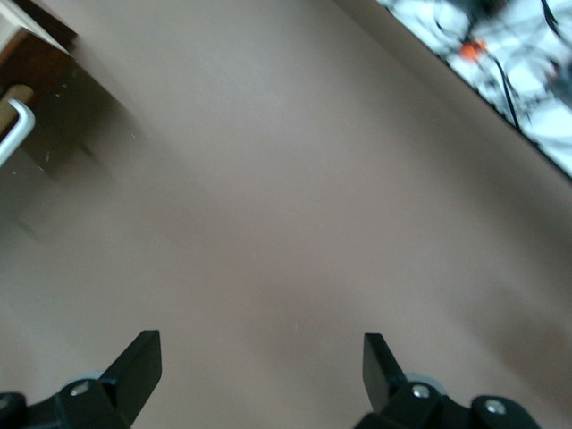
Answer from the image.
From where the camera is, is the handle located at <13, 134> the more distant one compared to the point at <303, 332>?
No.
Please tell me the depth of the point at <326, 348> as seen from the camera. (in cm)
Its depth is about 55.0 centimetres.
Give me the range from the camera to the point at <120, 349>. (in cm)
Roughly 57.7 centimetres.
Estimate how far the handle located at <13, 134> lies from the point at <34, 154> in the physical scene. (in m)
Best guess: 0.176 metres.
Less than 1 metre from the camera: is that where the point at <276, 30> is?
Yes.
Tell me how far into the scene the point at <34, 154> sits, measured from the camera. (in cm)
That's 57.3 centimetres.
